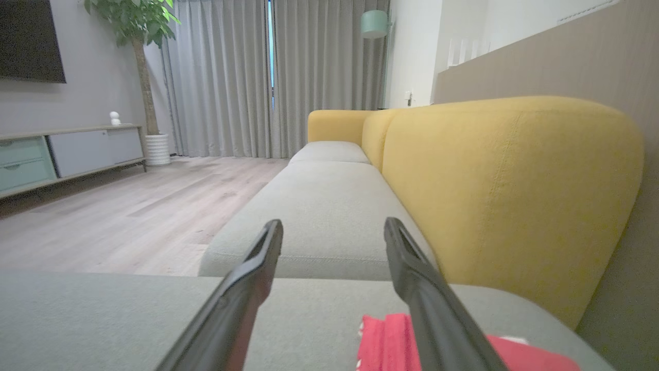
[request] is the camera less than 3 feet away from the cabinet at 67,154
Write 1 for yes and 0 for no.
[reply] 0
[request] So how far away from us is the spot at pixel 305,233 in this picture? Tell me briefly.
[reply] Approximately 2.0 feet.
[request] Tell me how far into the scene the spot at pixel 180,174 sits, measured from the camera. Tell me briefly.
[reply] 8.6 feet or so.
